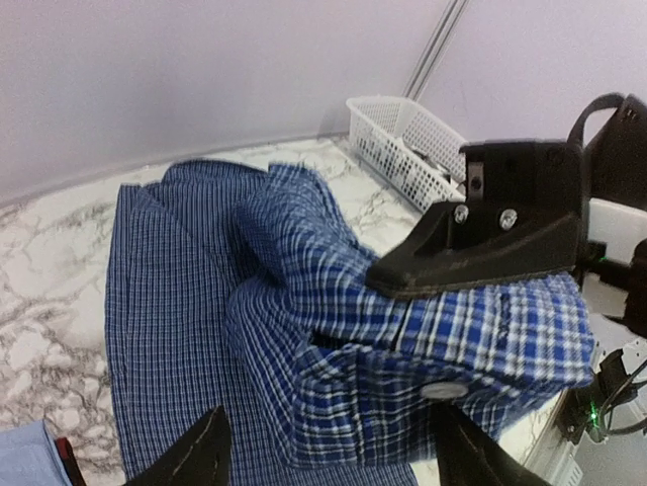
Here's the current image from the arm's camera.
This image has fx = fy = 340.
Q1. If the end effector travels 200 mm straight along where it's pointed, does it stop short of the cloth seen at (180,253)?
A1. yes

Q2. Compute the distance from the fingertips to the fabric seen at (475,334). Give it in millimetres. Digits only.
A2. 50

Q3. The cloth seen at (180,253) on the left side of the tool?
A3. yes

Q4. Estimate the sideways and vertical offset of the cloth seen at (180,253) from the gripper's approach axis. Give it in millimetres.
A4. left 188 / down 82

